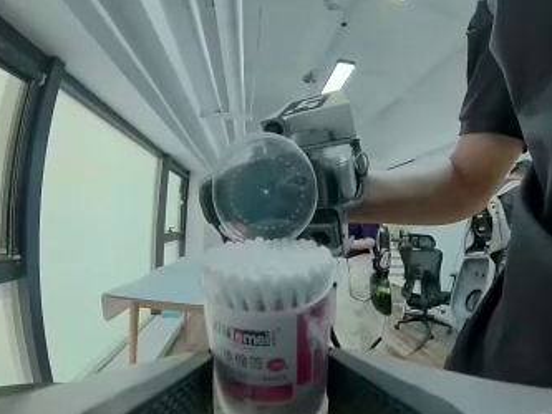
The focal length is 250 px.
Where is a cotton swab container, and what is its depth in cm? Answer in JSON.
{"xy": [267, 290], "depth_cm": 8.2}
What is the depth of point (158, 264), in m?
2.481
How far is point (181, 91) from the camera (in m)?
1.625
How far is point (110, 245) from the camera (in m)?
1.612
